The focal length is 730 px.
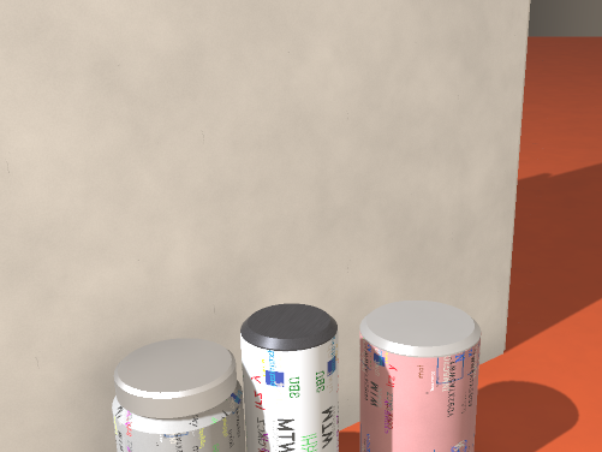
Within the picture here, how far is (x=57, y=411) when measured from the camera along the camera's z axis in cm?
39.3

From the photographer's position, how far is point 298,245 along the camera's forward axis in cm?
46.5

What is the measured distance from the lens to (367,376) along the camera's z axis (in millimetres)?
441

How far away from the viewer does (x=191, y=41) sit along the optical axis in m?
0.389

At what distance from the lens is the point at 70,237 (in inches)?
14.74

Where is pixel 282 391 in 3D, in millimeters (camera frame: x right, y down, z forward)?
(-9, 86, 381)

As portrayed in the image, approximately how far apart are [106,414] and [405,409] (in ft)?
0.559

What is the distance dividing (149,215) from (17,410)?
120mm

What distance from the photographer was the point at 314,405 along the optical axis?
387 millimetres

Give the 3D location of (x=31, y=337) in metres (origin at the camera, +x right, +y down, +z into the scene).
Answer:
(-0.136, 0.056, 0.375)

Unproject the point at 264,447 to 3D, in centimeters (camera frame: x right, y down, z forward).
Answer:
(-2.0, 12.0, 39.7)

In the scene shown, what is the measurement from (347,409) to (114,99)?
0.928 ft

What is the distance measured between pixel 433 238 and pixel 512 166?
98mm

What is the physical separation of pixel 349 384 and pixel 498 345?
0.170 metres

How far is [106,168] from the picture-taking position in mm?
377

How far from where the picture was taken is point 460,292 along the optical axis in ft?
1.892

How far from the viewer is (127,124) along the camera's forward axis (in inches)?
14.90

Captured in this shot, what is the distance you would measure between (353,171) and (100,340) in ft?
0.626
